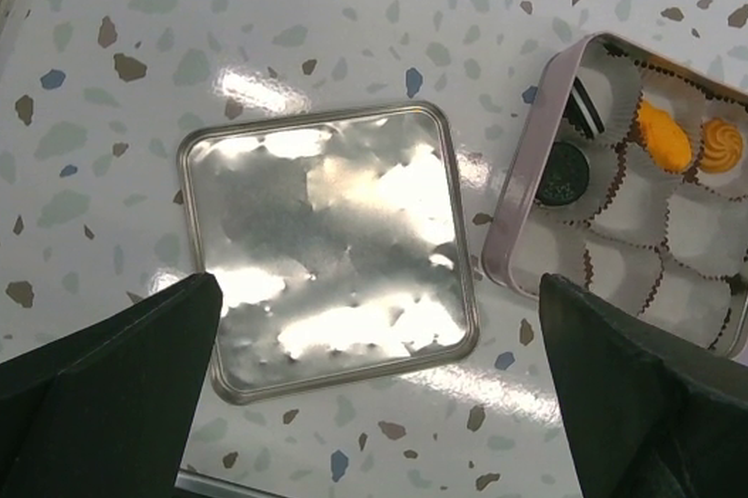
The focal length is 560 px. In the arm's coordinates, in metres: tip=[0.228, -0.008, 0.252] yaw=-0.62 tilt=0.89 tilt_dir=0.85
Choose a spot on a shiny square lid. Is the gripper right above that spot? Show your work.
Shiny square lid: pixel (330, 247)
Spot straight below the gripper: (344, 241)
Offset right in the picture ≈ -0.010 m
Offset up in the picture ≈ -0.005 m
Picture right, in the arm's axes = (cos(yaw), sin(yaw)) = (cos(-0.62), sin(-0.62)) = (0.814, -0.581)
Picture up, in the arm's axes = (-sin(yaw), cos(yaw)) = (0.581, 0.814)
Move = offset right * picture right + offset up * picture up = -0.010 * (0.814, -0.581) + (-0.005) * (0.581, 0.814) = (-0.011, 0.002) m
Goal = tip + move = (0.228, -0.008) + (-0.011, 0.002) = (0.217, -0.006) m
Distance to move = sqrt((-0.011)^2 + 0.002^2) = 0.011 m
Lined up (within 0.02 m)? 0.011 < 0.02, so yes
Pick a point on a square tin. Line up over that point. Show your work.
Square tin: pixel (511, 210)
Spot straight below the gripper: (344, 241)
Offset right in the picture ≈ 0.111 m
Offset up in the picture ≈ 0.022 m
Picture right, in the arm's axes = (cos(yaw), sin(yaw)) = (cos(-0.62), sin(-0.62)) = (0.814, -0.581)
Picture up, in the arm's axes = (-sin(yaw), cos(yaw)) = (0.581, 0.814)
Move = offset right * picture right + offset up * picture up = 0.111 * (0.814, -0.581) + 0.022 * (0.581, 0.814) = (0.103, -0.047) m
Goal = tip + move = (0.228, -0.008) + (0.103, -0.047) = (0.331, -0.055) m
Distance to move = sqrt(0.103^2 + (-0.047)^2) = 0.113 m
Lined up before moving (within 0.02 m)? 0.113 >= 0.02, so no
